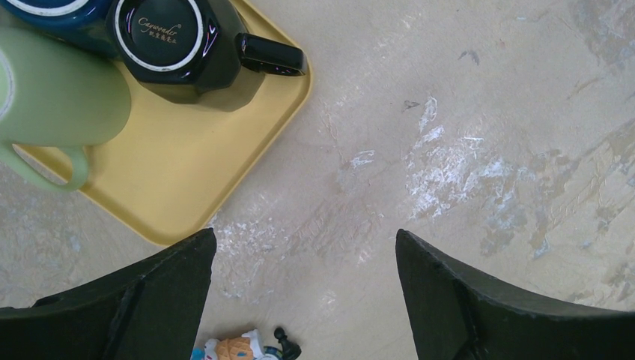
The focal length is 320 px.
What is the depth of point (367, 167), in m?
0.31
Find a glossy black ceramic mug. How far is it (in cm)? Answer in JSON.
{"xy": [190, 50], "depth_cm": 17.4}
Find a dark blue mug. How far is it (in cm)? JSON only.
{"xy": [71, 19], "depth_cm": 19.6}
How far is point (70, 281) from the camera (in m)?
0.31
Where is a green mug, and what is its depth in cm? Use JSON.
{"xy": [64, 93], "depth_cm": 21.2}
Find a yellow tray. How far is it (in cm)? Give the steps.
Pixel: (173, 165)
Edge pixels: (124, 74), (246, 172)
Apparent size = √((246 - 124)² + (172 - 74)²) = 156 px
Physical size ≈ 13.6 cm
Distance from the camera = focal length × physical size / apparent size = 320 × 13.6 / 156 = 27.9 cm
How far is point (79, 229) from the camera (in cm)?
30.1
